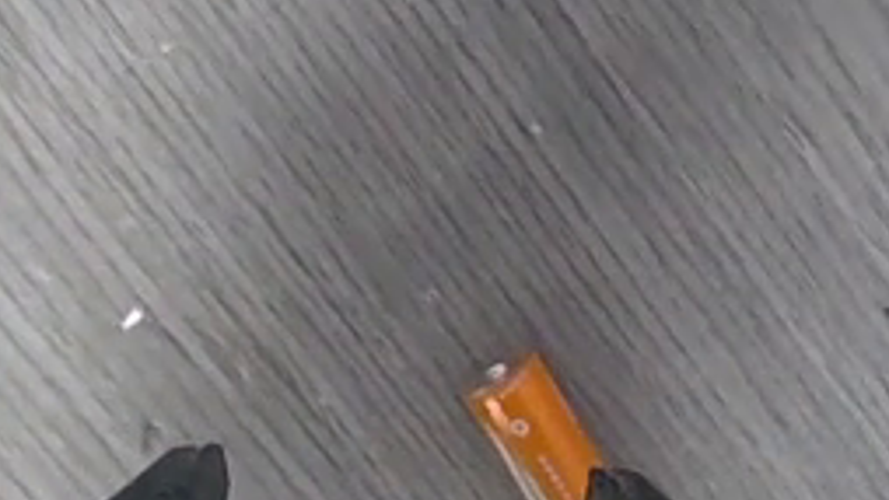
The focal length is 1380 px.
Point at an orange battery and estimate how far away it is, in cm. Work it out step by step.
Position in the image: (526, 414)
Endpoints: (515, 481), (586, 435)
Size in pixels = sqrt((586 - 515)^2 + (481 - 435)^2) = 85 px
Real size: about 1.0 cm
Distance = focal length * real size / size in pixels = 1380 * 1.0 / 85 = 16.2 cm
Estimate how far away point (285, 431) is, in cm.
16.9
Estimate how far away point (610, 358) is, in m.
0.167
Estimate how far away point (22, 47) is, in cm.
15.9
